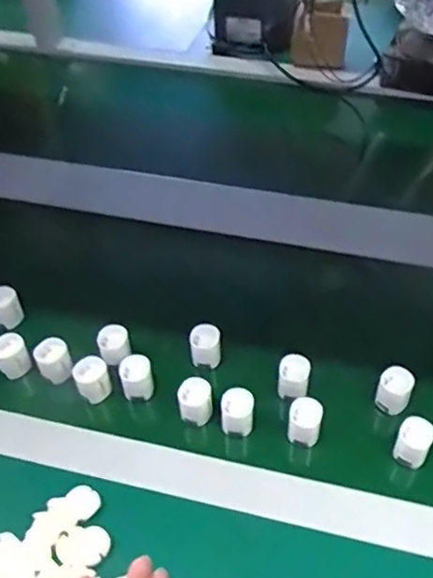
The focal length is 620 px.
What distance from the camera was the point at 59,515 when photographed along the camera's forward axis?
50.4 cm

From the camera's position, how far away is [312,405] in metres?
0.553

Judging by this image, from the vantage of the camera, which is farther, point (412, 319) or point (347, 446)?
point (412, 319)

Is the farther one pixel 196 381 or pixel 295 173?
pixel 295 173

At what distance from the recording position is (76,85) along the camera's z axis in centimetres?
105.2

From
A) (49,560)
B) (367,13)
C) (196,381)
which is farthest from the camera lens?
(367,13)

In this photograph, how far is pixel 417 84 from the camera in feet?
3.197

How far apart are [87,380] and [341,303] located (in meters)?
0.608

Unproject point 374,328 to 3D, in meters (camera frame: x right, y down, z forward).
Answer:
(0.289, 0.071, 1.113)

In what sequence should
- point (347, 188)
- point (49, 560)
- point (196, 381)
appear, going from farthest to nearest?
point (347, 188), point (196, 381), point (49, 560)

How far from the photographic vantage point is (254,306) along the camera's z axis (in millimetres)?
1015

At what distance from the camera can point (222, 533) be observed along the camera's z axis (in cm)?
48.6

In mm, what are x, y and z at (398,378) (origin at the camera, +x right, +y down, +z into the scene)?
(171, 84, 571)

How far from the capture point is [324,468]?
589 millimetres

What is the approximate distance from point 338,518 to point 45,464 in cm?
26.6

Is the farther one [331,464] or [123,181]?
[123,181]

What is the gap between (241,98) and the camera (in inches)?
41.32

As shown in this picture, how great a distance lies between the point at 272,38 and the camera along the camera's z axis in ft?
3.518

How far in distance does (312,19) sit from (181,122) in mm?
408

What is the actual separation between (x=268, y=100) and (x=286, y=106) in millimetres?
32

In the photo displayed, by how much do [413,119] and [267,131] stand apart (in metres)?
0.251

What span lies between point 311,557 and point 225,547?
0.218 feet

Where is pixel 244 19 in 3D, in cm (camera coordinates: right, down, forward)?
(5.1, -48.2, 110.2)
